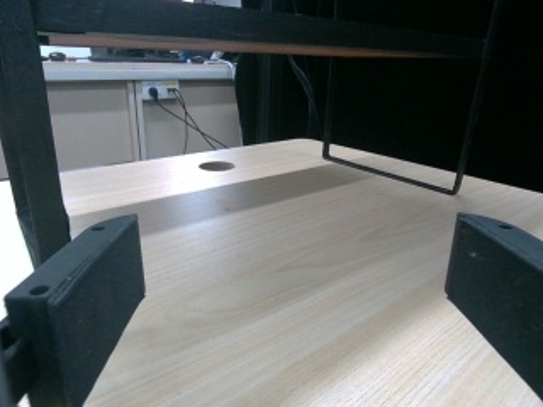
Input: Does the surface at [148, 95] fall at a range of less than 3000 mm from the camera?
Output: Yes
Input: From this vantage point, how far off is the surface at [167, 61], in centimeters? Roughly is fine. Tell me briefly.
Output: The z-distance from the camera to the surface at [167, 61] is 171 cm.
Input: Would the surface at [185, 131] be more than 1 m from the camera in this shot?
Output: Yes
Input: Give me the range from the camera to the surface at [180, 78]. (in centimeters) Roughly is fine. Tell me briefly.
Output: The camera is separated from the surface at [180, 78] by 155 cm.
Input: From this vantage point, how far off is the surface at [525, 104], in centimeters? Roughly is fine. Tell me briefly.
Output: Along the camera's viewing axis, the surface at [525, 104] is 85 cm out.
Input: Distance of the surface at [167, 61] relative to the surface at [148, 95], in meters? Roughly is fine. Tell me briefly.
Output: As the crow flies, the surface at [148, 95] to the surface at [167, 61] is 0.31 m.
